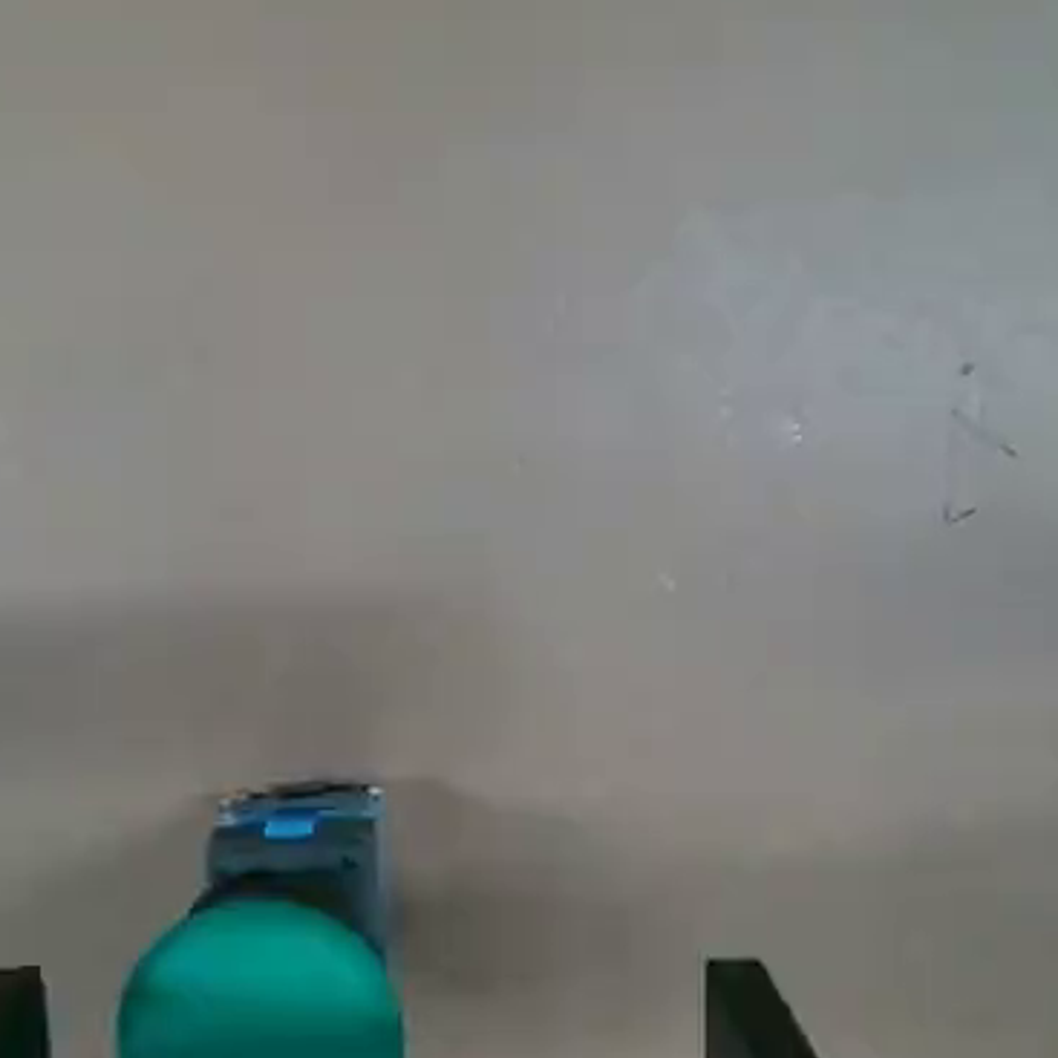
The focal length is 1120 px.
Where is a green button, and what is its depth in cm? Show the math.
Pixel: (260, 1019)
Edges: (118, 999), (394, 971)
Span in the image = sqrt((394 - 118)^2 + (999 - 971)^2) = 277 px
Physical span: about 3.8 cm
Distance = focal length * physical span / span in the image = 1120 * 3.8 / 277 = 15.4 cm
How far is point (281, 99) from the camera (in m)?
0.215
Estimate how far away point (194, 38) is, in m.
0.215
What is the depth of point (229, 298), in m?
0.218
